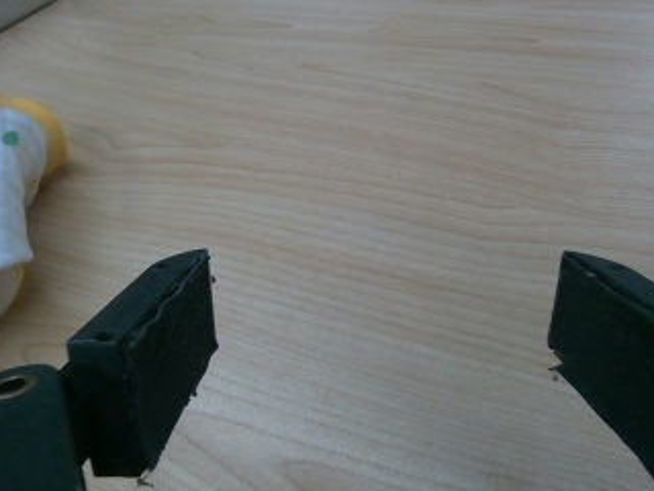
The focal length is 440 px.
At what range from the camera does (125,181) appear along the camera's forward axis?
0.238 metres

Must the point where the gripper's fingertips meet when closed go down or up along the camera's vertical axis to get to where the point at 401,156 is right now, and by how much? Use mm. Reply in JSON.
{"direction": "up", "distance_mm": 53}

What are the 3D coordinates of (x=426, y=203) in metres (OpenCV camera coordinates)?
(0.045, -0.019, 0.198)

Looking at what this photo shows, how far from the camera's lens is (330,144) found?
23.4cm

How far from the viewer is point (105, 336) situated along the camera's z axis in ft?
0.214

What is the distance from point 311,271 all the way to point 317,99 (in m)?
0.126

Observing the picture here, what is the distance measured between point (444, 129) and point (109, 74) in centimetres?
24.2

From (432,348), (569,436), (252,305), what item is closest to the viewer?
(569,436)

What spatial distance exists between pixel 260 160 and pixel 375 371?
131mm

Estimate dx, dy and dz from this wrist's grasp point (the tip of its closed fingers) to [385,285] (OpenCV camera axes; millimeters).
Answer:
(10, 7, 61)

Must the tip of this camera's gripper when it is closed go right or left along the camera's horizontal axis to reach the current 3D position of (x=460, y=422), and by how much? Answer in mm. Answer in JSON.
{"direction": "right", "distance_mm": 29}

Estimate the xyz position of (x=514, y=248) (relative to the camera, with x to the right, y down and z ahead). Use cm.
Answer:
(7.5, 0.1, 17.5)

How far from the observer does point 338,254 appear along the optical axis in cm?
18.6

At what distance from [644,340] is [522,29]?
280 millimetres

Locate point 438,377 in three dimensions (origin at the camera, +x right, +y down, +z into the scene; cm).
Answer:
(3.7, 4.4, 14.6)

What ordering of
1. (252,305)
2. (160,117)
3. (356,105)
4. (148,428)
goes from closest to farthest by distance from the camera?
(148,428), (252,305), (356,105), (160,117)

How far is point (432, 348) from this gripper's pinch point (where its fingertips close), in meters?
0.055

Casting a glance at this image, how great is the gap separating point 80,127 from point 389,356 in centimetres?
24.1

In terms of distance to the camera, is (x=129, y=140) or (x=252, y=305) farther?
(x=129, y=140)

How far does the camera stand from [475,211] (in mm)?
191

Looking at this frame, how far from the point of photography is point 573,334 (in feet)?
0.281

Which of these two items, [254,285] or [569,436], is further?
[254,285]

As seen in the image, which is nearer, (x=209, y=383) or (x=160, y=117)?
(x=209, y=383)

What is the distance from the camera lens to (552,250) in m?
0.172

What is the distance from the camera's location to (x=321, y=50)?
0.301 meters

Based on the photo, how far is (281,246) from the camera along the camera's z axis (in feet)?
0.635

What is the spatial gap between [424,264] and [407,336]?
3.3 cm
